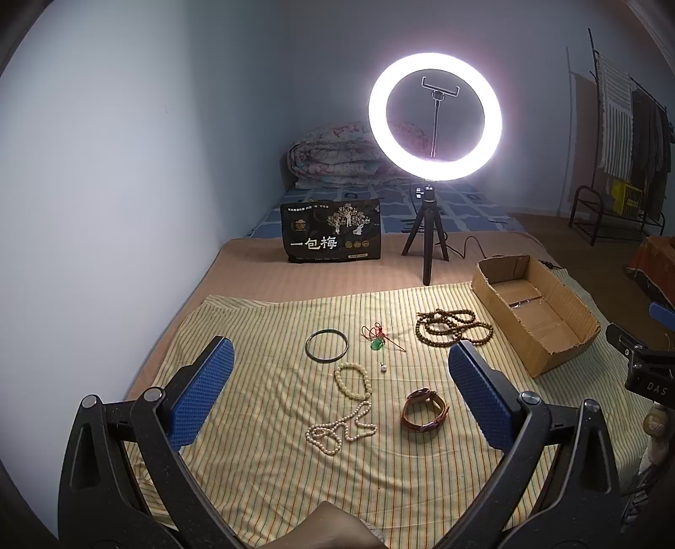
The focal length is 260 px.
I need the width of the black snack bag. It's about 5.7 inches across.
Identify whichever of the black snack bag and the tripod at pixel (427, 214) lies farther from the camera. That would be the black snack bag.
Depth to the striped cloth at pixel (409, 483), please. 8.4 inches.
